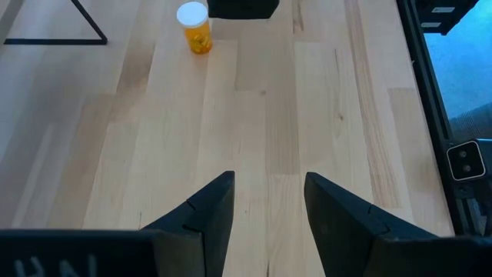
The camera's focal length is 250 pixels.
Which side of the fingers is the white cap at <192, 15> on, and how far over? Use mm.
That's 92 millimetres left.
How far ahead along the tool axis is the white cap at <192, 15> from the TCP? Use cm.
Roughly 29.9 centimetres.
